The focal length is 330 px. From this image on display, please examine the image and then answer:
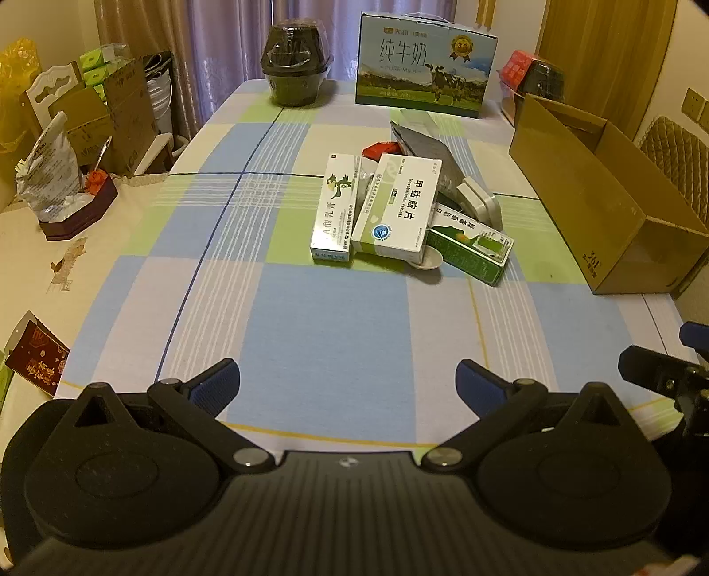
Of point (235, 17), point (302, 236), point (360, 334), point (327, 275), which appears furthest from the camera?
point (235, 17)

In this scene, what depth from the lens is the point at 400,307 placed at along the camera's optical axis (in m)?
0.312

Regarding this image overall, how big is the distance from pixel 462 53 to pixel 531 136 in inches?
9.07

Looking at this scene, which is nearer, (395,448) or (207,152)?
(395,448)

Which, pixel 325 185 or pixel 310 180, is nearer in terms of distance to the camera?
pixel 325 185

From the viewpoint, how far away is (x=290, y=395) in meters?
0.250

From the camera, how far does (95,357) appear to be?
24.8 centimetres

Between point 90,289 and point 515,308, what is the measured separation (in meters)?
0.853

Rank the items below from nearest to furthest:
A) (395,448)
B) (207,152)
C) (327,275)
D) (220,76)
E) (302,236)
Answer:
(395,448) → (327,275) → (302,236) → (207,152) → (220,76)

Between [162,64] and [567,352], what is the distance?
167.6 centimetres

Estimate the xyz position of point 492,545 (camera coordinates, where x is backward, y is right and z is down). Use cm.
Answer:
(-3.6, 2.2, 4.1)

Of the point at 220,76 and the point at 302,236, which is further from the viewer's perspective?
the point at 220,76

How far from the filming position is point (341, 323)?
0.975ft

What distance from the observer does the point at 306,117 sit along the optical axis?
1.862 feet

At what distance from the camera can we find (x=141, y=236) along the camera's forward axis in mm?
355

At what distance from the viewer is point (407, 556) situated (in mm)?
36

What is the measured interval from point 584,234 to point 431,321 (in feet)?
0.826

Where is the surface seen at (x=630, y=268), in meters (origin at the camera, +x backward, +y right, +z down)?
(-0.295, 0.342, -0.017)

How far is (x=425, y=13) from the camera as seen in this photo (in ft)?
3.575

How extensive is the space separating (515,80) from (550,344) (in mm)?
584

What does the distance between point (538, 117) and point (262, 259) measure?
0.470 m

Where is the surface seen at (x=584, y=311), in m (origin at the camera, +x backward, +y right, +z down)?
(-0.318, 0.276, 0.033)

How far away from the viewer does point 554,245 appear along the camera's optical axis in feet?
1.271
